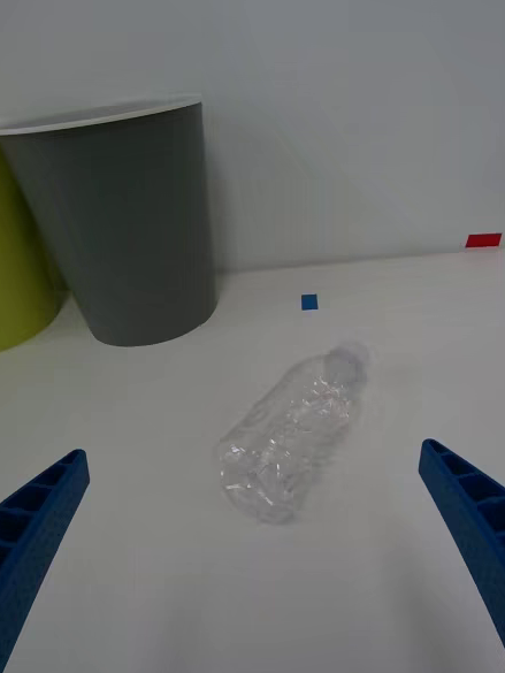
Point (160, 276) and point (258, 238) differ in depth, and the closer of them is point (160, 276).
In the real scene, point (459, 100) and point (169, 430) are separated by forty-nine centimetres, point to point.
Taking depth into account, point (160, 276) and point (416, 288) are thirty centimetres apart.
